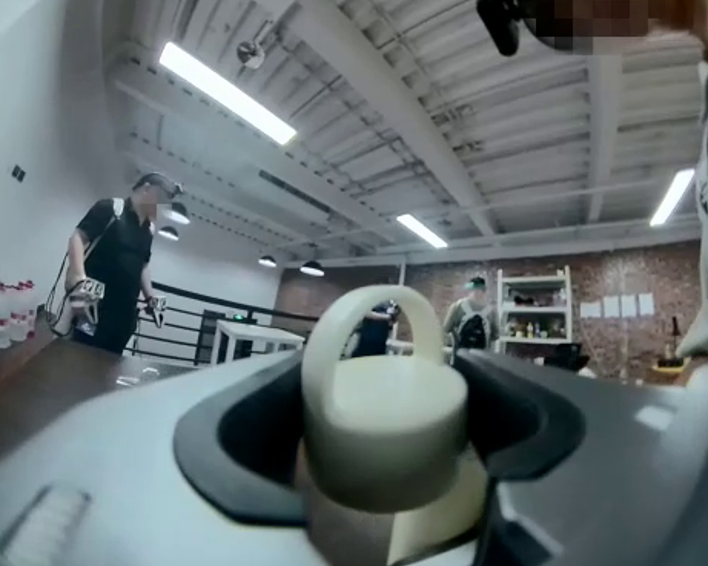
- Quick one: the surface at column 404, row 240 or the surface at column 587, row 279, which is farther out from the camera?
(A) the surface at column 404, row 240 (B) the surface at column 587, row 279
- A
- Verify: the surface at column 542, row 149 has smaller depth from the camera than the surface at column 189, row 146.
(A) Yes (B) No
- A
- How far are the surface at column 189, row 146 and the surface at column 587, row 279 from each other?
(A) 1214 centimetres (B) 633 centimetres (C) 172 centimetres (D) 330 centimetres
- B
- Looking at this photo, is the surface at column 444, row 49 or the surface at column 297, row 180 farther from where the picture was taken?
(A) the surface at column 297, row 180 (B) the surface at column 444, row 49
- A
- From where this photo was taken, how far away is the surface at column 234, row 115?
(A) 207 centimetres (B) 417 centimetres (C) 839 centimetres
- A
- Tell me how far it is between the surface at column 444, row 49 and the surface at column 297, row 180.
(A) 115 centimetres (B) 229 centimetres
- B
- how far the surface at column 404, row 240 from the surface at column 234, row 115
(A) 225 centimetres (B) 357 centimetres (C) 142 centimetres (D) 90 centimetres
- B
